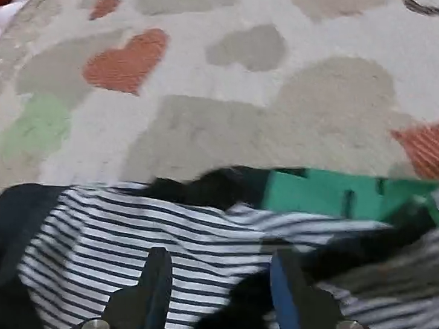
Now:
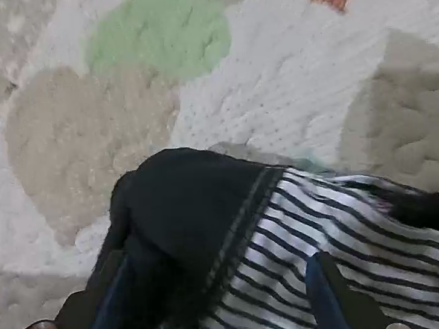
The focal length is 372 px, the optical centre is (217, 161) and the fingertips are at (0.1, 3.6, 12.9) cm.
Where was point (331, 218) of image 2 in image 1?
[93, 205]
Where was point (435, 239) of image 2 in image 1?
[151, 204]
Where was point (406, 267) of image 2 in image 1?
[134, 226]
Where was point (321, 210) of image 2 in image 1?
[87, 201]
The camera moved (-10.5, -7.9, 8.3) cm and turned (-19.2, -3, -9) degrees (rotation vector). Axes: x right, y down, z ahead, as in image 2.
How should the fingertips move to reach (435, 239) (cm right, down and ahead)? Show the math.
In image 1: (151, 204)
Lens distortion: too large to triangulate
Estimated depth ≈ 12.2 cm
Right of the camera ≈ 8.3 cm
Down from the camera ≈ 3.0 cm
From the fingertips = (right, down, depth) - fingertips = (8.3, 3.0, 12.2) - (0.1, 3.6, 12.9) = (8.2, -0.6, -0.7) cm
Between the fingers? no
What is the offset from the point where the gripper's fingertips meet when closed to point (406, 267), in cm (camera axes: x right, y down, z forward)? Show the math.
In image 1: (134, 226)
Lens distortion: too large to triangulate
Estimated depth ≈ 12.5 cm
Right of the camera ≈ 7.2 cm
Down from the camera ≈ 4.1 cm
From the fingertips = (right, down, depth) - fingertips = (7.2, 4.1, 12.5) - (0.1, 3.6, 12.9) = (7.1, 0.5, -0.4) cm
Between the fingers? no
